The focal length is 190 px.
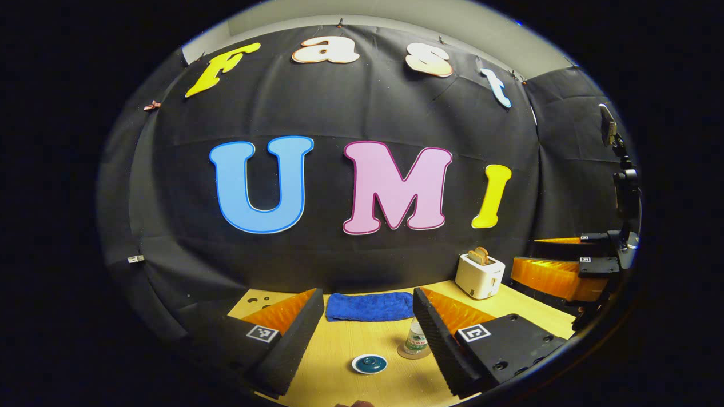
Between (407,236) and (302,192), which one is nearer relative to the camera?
(302,192)

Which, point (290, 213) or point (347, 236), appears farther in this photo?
point (347, 236)

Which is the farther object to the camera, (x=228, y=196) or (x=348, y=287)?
(x=348, y=287)

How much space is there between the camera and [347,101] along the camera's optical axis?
48.3 centimetres

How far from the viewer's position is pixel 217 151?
407 millimetres

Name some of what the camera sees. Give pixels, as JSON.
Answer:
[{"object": "round coaster", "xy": [410, 356]}, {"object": "wooden worktop", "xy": [340, 375]}]

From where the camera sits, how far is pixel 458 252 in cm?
66.2

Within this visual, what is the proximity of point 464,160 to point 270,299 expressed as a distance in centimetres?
95.1

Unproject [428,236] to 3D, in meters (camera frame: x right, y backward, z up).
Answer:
(0.231, -0.613, -0.133)

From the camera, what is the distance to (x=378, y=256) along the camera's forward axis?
1.988 ft

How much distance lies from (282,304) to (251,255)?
54.8 centimetres

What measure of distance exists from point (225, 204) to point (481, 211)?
0.885 metres

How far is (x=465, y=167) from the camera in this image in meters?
0.563

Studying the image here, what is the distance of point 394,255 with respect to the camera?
24.22 inches

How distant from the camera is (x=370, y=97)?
1.614ft

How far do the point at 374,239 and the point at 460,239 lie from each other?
1.149 feet

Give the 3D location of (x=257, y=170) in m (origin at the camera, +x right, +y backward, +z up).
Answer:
(-0.294, -0.452, 0.108)

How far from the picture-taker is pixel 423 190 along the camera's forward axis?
562 millimetres
